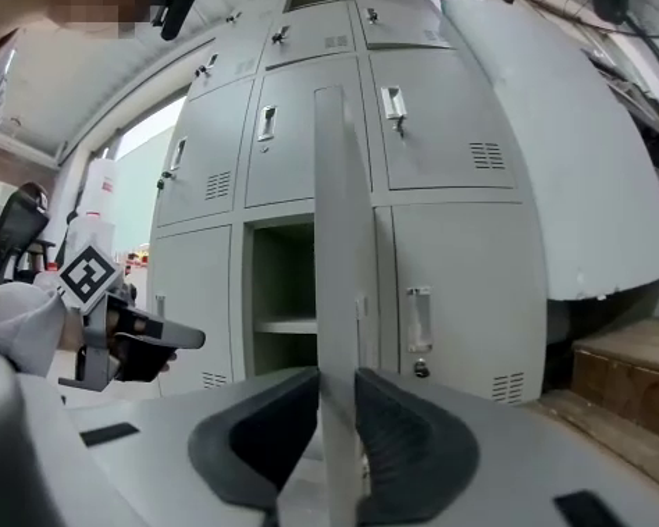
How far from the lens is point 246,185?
0.42m

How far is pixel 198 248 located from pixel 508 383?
0.67 meters

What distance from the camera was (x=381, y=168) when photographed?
36.7 centimetres

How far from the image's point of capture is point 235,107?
18.89 inches

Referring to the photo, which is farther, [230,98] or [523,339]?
[230,98]

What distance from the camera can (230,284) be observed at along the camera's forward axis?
40.0 cm

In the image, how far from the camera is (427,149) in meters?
0.35

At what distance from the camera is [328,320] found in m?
0.11

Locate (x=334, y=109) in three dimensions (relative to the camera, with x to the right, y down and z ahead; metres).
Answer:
(0.002, -0.098, 0.116)

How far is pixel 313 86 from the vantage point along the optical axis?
0.43 meters

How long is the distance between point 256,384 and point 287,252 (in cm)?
49.3

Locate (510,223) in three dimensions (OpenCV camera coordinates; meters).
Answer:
(0.329, -0.076, 0.304)

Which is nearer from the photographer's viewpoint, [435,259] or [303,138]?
[435,259]

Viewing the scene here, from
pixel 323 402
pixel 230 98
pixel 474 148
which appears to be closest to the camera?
pixel 323 402

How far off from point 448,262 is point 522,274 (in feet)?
0.48

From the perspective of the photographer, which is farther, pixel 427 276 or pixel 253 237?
pixel 253 237

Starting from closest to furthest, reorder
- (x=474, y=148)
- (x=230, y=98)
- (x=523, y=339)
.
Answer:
(x=523, y=339), (x=474, y=148), (x=230, y=98)

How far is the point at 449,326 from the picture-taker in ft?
0.99

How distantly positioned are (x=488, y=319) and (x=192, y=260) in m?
0.60

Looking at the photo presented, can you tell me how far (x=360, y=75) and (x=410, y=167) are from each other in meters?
0.30

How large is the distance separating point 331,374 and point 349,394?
1.5 cm

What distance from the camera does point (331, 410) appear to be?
103mm

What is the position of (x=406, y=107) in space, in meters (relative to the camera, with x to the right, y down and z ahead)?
(0.162, -0.335, 0.374)
